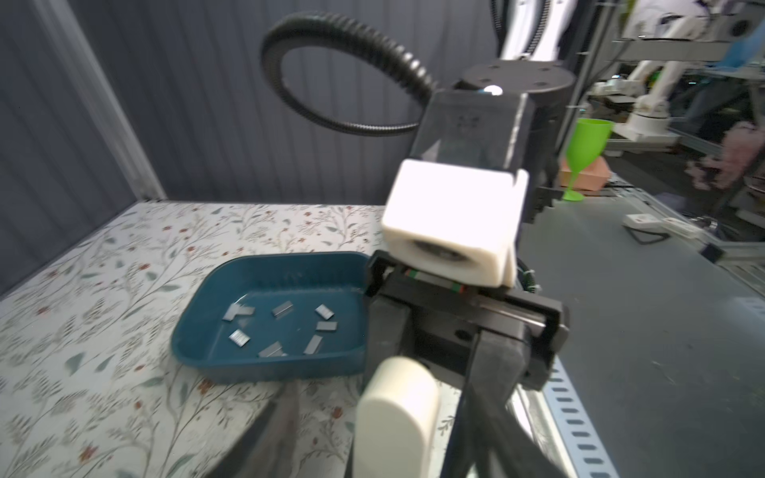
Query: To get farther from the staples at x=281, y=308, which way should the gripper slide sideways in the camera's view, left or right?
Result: right
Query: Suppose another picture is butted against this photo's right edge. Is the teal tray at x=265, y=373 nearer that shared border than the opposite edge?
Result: no
